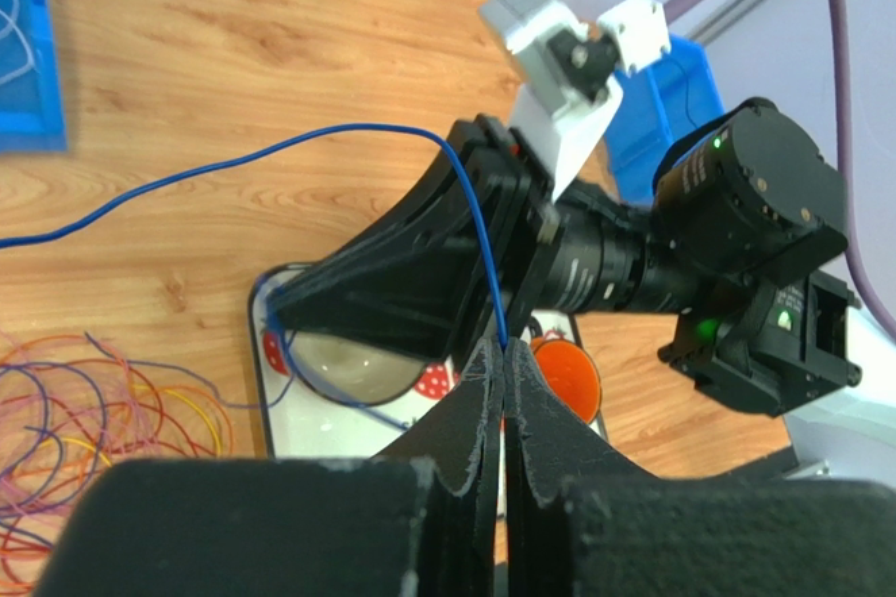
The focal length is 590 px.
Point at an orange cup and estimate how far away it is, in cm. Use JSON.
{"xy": [564, 361], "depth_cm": 58.6}
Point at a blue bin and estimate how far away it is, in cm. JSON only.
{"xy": [648, 118], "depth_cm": 77.6}
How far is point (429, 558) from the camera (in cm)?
3.8
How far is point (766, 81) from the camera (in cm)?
93.8
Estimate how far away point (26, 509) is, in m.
0.379
